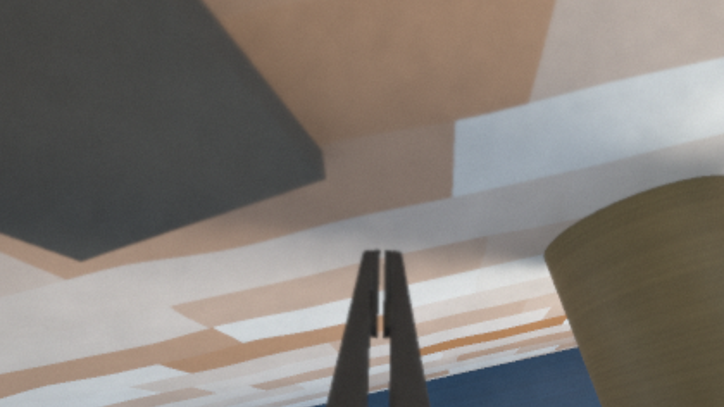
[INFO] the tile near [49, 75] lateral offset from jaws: 41 millimeters left
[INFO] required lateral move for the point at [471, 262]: right
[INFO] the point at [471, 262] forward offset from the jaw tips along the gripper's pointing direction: 23 millimeters
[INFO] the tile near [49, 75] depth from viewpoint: 56 millimeters
